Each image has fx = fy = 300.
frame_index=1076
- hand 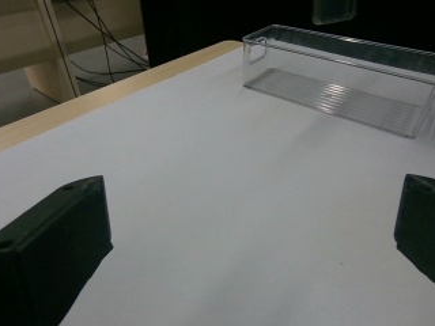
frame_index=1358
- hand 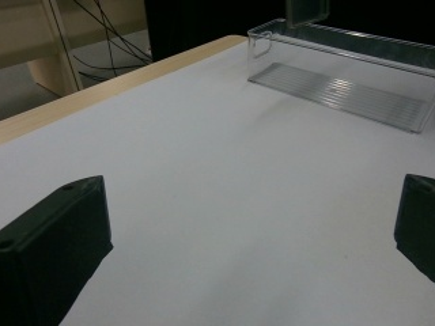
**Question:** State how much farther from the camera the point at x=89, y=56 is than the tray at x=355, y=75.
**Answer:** Depth difference is 1688 mm.

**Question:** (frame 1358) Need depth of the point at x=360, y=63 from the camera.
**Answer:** Close to 354 mm.

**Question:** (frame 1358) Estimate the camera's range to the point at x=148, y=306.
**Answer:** The camera is 195 mm from the point at x=148, y=306.

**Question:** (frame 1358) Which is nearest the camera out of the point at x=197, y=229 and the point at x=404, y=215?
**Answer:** The point at x=404, y=215 sits closer.

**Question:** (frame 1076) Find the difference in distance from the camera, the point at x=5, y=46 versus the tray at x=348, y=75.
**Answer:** 1006 mm behind.

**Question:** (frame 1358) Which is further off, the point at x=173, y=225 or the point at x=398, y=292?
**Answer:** It would be the point at x=173, y=225.

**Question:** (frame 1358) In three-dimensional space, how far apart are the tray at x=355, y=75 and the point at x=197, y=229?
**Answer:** I'd say 286 mm.

